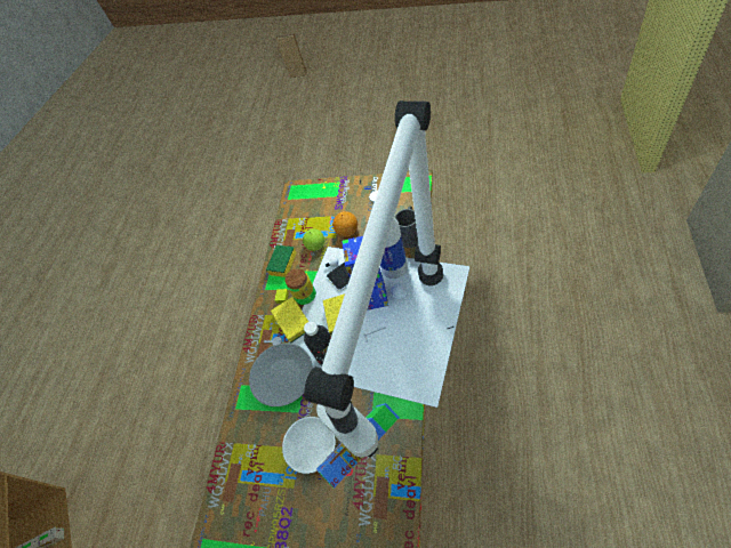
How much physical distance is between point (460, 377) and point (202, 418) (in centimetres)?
104.5

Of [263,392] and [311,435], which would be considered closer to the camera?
[311,435]

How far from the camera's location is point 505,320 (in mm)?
1878

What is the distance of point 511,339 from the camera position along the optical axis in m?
1.830

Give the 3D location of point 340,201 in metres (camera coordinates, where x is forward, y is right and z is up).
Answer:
(1.534, -0.082, 0.237)

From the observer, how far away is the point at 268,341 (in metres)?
1.291

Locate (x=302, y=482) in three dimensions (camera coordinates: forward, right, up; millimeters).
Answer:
(1072, -147, -477)

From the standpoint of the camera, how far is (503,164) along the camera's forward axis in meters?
2.328

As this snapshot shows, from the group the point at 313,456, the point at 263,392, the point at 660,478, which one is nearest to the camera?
the point at 313,456

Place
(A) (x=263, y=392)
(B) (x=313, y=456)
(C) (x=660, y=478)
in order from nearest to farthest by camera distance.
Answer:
(B) (x=313, y=456) → (A) (x=263, y=392) → (C) (x=660, y=478)

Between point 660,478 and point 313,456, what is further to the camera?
point 660,478

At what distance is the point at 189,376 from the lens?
201.1 cm

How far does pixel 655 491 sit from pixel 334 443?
107.4 centimetres

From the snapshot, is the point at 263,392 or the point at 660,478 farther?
the point at 660,478

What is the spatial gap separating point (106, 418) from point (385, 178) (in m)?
1.806

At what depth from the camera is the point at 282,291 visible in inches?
53.42

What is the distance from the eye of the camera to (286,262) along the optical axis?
1.398 metres

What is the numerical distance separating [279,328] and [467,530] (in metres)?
0.893

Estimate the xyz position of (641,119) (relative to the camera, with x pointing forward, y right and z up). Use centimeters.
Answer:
(212.8, 121.1, 68.2)

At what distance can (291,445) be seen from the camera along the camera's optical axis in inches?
43.64

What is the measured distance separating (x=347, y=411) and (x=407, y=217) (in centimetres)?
75.2

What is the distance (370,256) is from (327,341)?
43.5cm

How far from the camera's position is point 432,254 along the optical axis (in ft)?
3.909
